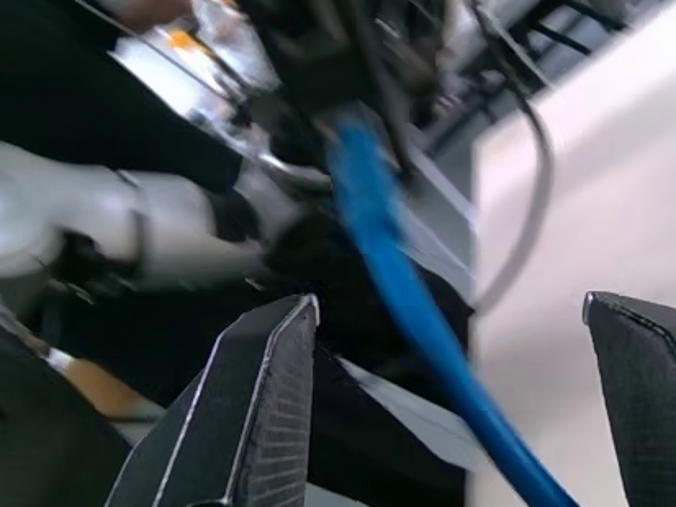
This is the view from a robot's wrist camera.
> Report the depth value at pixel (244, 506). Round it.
I'd say 6 centimeters.
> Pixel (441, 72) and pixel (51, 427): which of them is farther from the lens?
It's pixel (51, 427).
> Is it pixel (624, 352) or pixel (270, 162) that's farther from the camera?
The more distant is pixel (270, 162).
